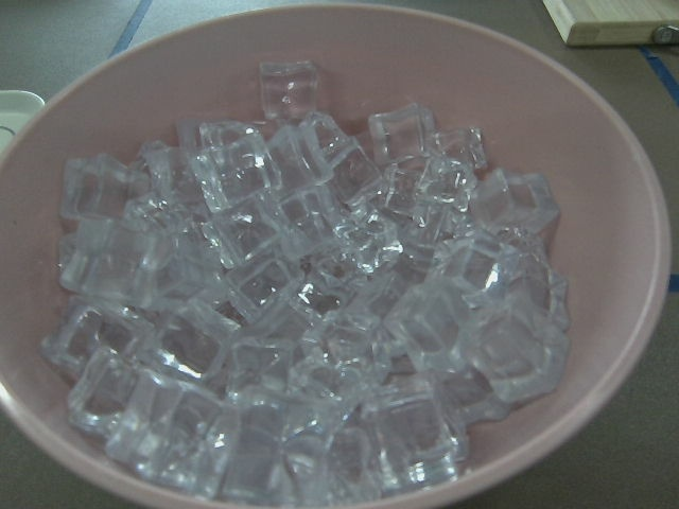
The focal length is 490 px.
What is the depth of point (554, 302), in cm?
16.0
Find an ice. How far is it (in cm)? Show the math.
Pixel: (289, 84)
Edge pixels: (288, 62), (290, 119)
Size in the image = √((290 − 288)² + (119 − 62)²) = 57 px
Actual size ≈ 2.5 cm
Distance = focal length × actual size ÷ size in the image = 490 × 2.5 ÷ 57 = 21.5 cm
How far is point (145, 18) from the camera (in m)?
0.416
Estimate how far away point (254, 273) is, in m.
0.180
